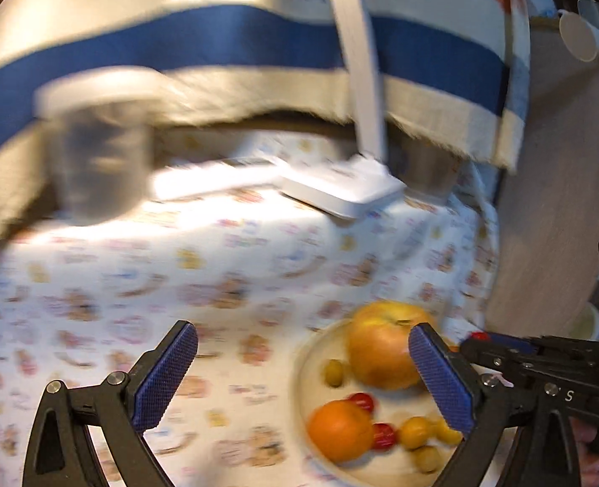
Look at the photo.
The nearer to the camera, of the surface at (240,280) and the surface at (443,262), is the surface at (240,280).
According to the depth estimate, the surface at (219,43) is 154 mm from the camera.
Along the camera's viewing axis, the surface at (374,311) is 213 mm out.
